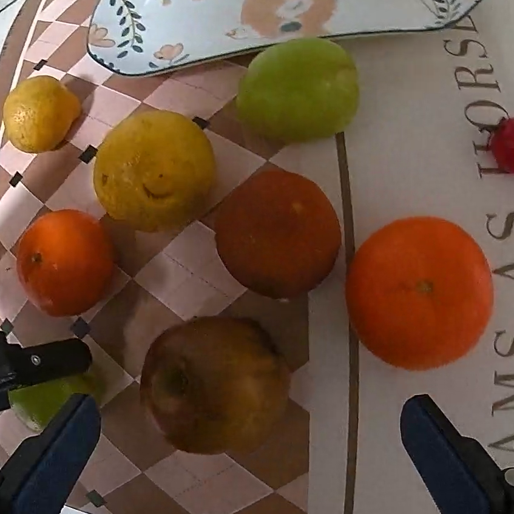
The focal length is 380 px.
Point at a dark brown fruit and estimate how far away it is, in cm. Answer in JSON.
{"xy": [280, 235], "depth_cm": 13.9}
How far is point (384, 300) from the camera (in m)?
0.136
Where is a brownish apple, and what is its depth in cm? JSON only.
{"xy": [213, 383], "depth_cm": 14.2}
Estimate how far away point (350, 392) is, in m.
0.176
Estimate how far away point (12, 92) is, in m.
0.197
